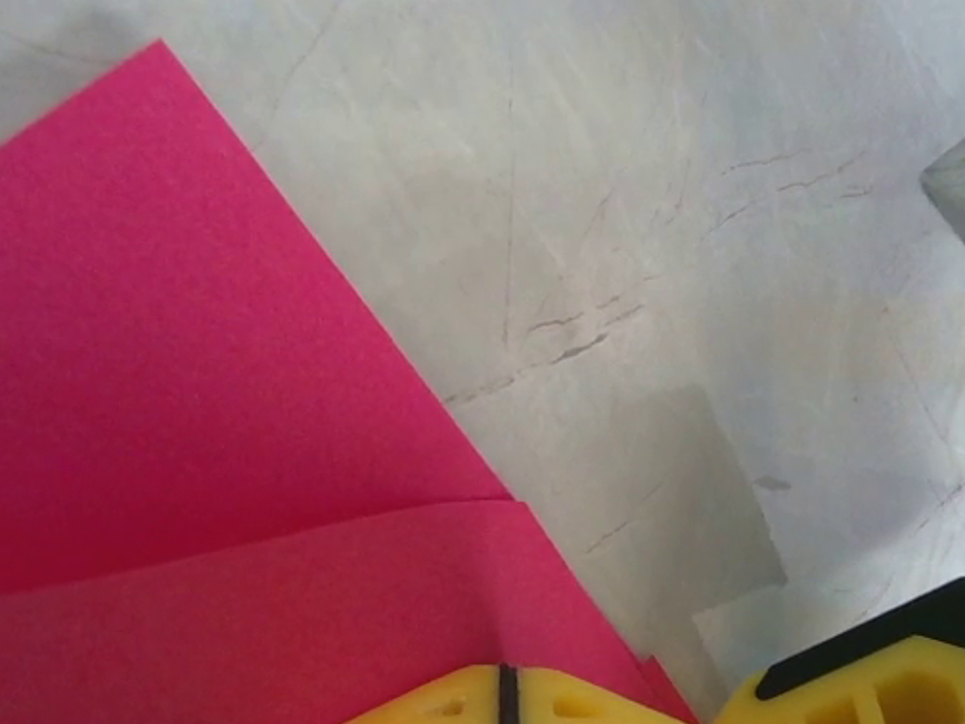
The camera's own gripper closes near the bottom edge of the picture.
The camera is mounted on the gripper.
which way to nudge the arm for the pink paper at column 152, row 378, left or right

left

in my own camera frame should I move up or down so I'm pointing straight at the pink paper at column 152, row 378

up

